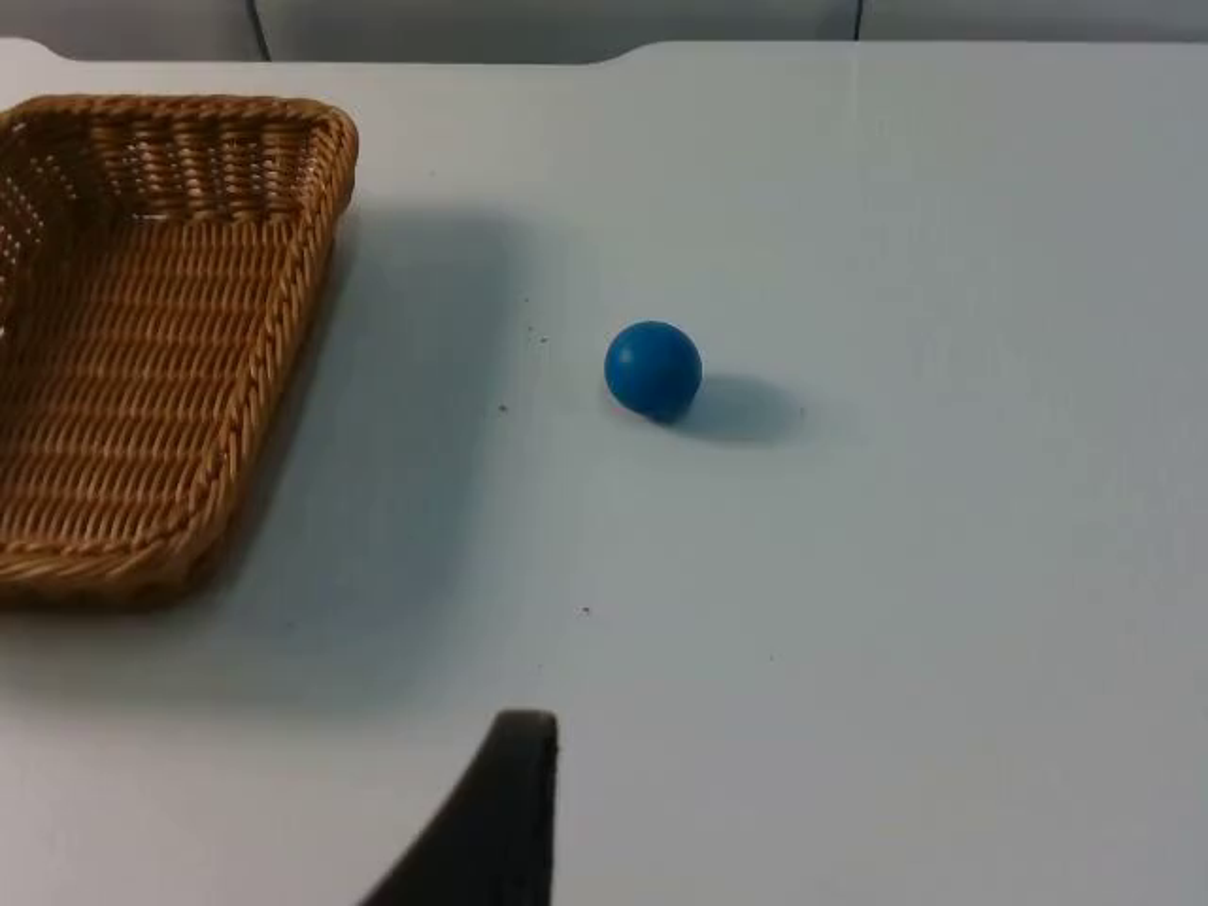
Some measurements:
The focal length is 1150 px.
[INFO] the blue ball measured width: 0.04 m
